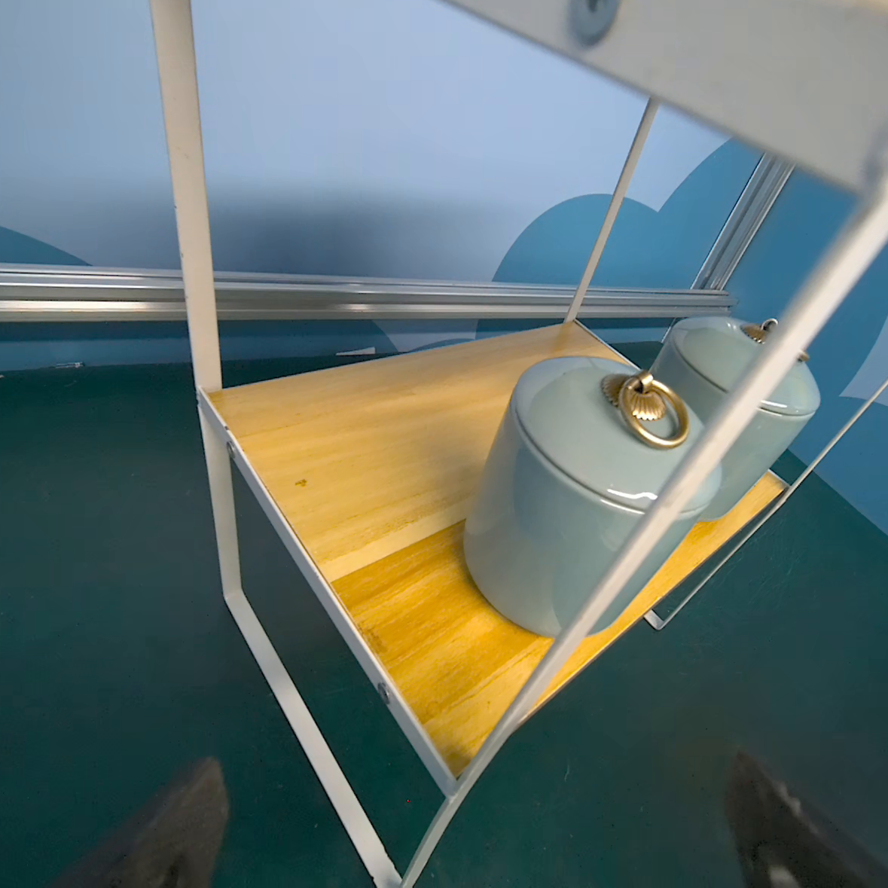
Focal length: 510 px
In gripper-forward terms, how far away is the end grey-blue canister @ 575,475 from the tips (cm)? 7.0 cm
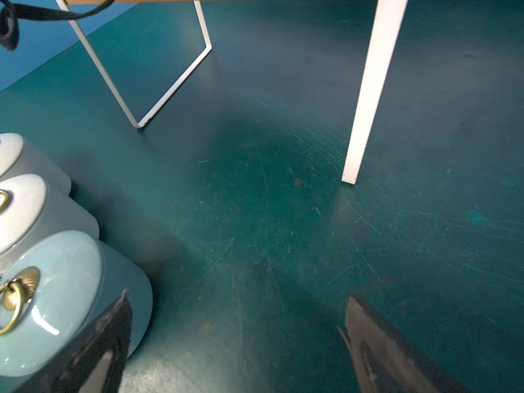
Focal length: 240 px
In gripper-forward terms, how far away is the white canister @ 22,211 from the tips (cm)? 9.3 cm
